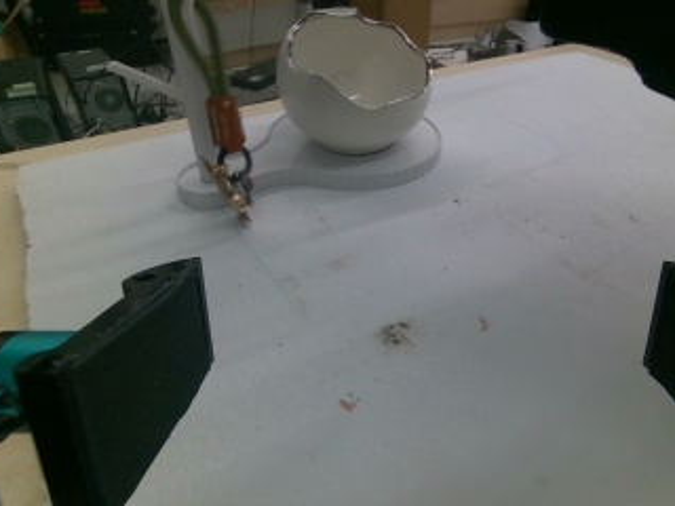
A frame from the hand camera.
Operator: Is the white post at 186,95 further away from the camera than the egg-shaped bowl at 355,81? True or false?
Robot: False
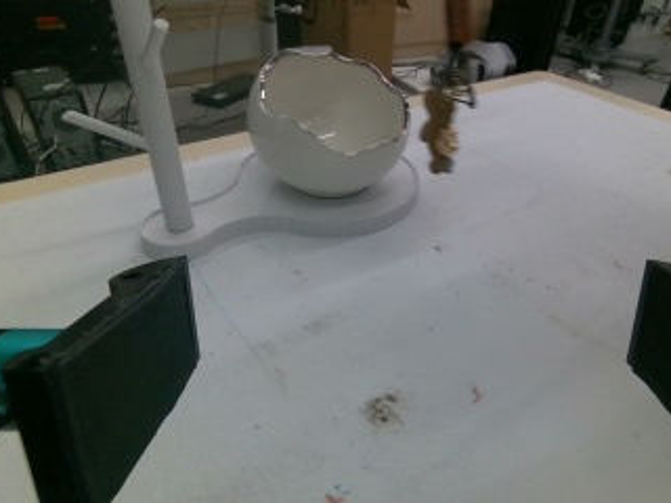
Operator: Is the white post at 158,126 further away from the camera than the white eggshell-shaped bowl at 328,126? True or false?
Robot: False
